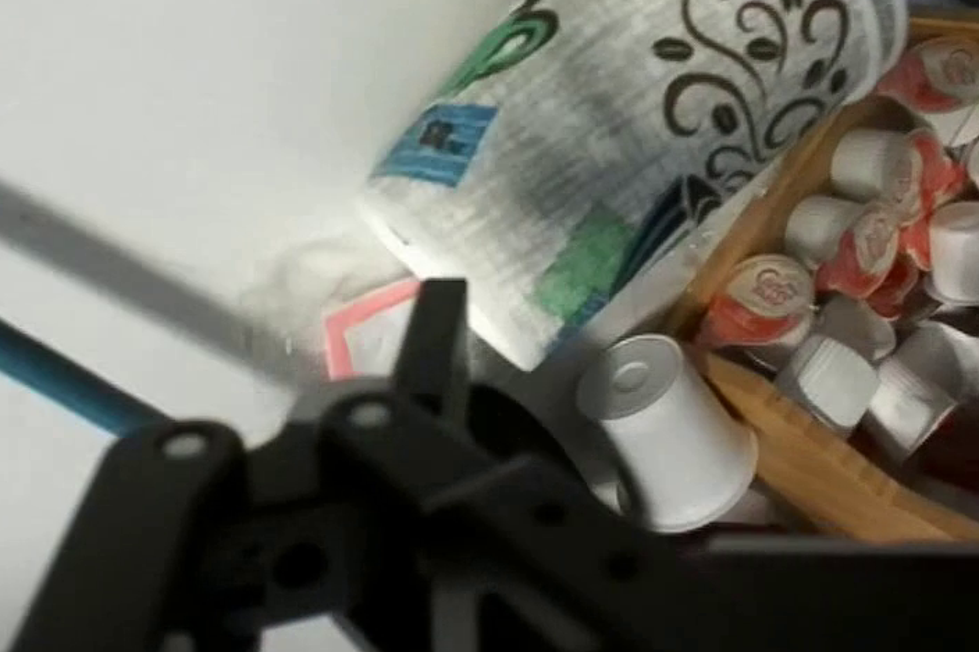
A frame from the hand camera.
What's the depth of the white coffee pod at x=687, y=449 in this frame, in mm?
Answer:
309 millimeters
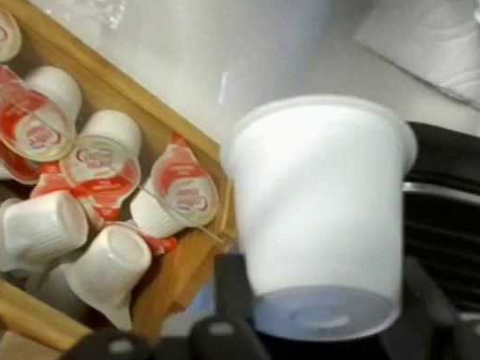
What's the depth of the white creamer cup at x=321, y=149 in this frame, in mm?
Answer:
156 millimeters
